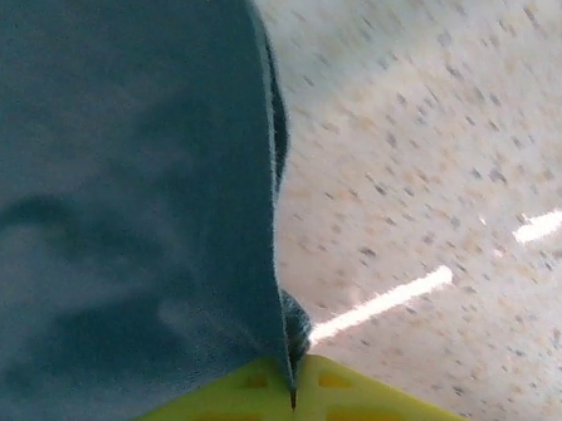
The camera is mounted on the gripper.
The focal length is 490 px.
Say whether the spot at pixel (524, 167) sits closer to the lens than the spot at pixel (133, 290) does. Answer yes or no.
Yes
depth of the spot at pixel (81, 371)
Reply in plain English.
19.2cm or so.
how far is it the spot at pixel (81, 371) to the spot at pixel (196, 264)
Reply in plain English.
Somewhere around 7.1cm.
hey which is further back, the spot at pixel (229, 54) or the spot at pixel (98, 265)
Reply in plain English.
That would be the spot at pixel (98, 265).
